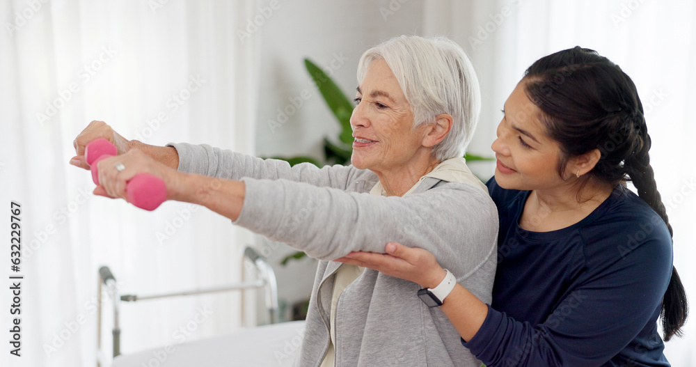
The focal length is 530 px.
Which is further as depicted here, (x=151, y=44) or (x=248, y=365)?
(x=151, y=44)

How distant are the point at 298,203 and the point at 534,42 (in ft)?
6.61

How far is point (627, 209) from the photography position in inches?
43.0

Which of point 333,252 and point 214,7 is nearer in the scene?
point 333,252

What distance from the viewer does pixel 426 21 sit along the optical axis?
3027 mm

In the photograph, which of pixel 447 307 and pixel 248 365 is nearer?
pixel 447 307

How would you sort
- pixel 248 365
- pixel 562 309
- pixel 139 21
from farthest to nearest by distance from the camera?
pixel 139 21 > pixel 248 365 > pixel 562 309

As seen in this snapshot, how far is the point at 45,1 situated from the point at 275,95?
1.21m

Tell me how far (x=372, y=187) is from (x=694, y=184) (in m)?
1.25

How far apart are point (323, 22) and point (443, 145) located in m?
2.12

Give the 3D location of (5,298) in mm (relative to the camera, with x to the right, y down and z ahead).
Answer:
(-1292, 434, 2012)

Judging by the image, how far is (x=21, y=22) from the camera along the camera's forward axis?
198 cm

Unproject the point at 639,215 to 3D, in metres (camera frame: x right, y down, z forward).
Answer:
(0.58, 0.06, 1.07)

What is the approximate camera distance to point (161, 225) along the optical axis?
2439 millimetres

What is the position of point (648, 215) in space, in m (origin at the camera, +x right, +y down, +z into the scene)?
(0.61, 0.06, 1.08)

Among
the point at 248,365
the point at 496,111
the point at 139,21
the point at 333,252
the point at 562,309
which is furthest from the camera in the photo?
the point at 496,111

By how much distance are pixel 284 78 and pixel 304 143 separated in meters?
0.39

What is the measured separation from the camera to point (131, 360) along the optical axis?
1.77 meters

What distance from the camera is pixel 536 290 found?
3.81ft

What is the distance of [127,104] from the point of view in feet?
7.51

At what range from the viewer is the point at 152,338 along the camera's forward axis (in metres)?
2.44

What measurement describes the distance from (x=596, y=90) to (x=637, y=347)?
1.87 feet

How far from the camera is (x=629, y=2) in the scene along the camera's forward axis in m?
2.06
